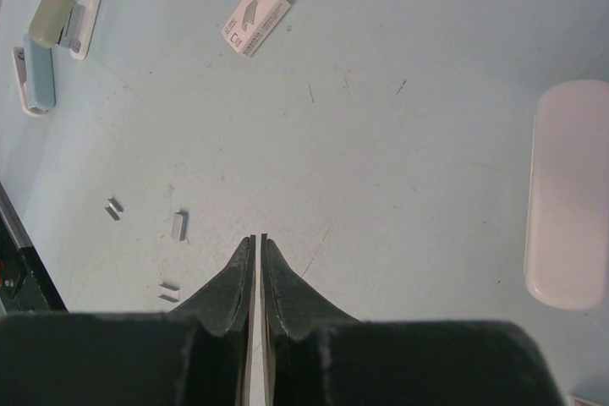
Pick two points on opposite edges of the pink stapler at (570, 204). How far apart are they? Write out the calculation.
Real span ≈ 10.3 cm
Endpoints: (564, 308), (579, 81)
Span in pixels = √((579 − 564)² + (308 − 81)²) = 227 px
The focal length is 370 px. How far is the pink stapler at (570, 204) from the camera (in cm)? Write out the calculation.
Depth = focal length × real span ÷ span in pixels = 370 × 10.3 ÷ 227 = 16.8 cm
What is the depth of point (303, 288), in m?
0.09
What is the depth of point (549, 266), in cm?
16.3
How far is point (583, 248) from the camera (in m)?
0.16
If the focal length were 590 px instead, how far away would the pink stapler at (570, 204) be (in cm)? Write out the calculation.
Depth = focal length × real span ÷ span in pixels = 590 × 10.3 ÷ 227 = 26.8 cm
